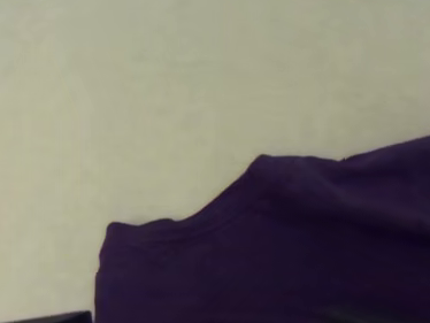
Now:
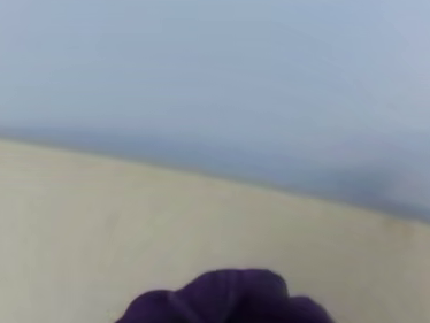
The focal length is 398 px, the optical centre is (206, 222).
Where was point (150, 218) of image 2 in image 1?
out of view
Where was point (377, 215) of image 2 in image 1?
out of view
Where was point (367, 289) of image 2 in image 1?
out of view
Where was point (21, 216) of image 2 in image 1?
[88, 16]
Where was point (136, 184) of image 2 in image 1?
out of view
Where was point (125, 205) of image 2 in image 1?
out of view
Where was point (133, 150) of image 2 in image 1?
out of view
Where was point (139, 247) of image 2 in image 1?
[210, 19]
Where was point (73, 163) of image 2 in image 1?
out of view
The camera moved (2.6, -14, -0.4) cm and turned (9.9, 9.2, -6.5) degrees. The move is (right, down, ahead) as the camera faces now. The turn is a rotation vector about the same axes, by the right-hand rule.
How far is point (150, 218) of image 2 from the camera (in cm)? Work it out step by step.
Match in image 1: out of view, so can't triangulate
Depth by eye ≈ 34.9 cm
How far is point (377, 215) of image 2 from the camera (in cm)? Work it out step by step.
Match in image 1: out of view, so can't triangulate
Depth by eye ≈ 39.6 cm
